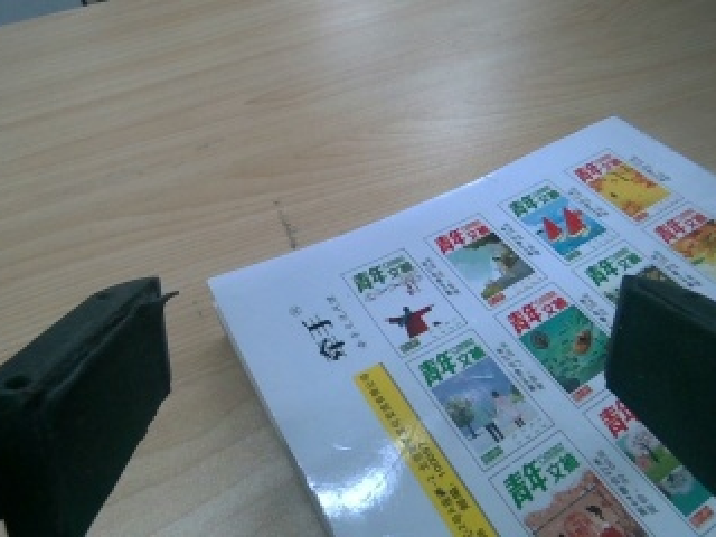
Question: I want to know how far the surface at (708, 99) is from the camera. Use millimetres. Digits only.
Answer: 246

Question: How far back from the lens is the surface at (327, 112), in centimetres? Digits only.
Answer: 25.2

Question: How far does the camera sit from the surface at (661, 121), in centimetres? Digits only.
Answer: 23.8

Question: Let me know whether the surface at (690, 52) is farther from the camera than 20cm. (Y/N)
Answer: Y.

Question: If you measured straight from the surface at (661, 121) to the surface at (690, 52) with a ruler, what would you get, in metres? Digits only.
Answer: 0.070

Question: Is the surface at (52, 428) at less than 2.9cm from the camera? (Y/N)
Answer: N.

